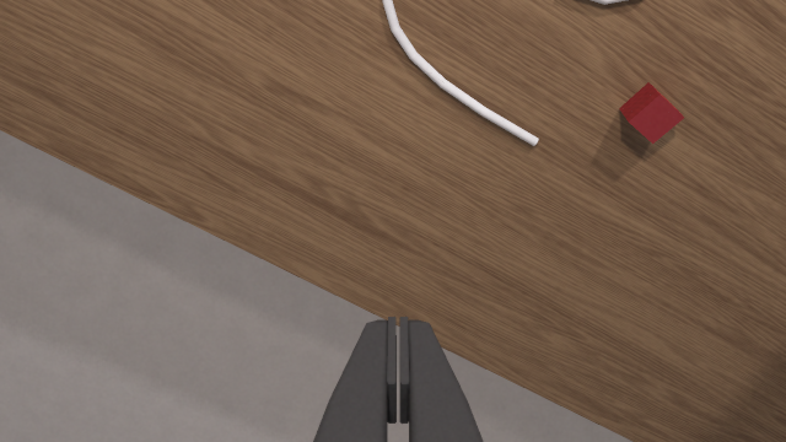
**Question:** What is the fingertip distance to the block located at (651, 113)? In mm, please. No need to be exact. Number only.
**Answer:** 312

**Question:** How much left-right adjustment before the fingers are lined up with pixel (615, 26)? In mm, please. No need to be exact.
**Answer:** 146 right

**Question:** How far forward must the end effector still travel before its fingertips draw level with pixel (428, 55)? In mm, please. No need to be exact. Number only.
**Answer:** 293

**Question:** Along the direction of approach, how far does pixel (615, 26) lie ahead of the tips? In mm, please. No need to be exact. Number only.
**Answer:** 282

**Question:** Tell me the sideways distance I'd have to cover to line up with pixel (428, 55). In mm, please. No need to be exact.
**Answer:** 22 right

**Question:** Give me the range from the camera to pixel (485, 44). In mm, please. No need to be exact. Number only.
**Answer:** 360

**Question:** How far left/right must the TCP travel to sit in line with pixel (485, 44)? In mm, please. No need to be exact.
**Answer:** 62 right

